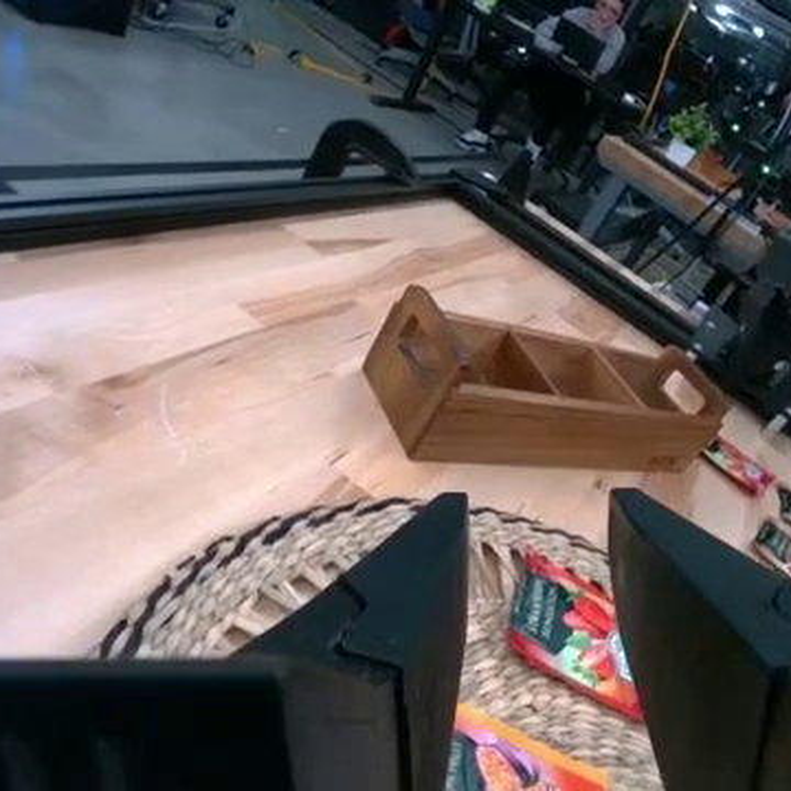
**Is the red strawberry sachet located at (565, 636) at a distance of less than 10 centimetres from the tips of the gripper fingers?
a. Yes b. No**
b

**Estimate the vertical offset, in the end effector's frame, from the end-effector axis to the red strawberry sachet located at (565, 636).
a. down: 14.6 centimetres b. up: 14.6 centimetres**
a

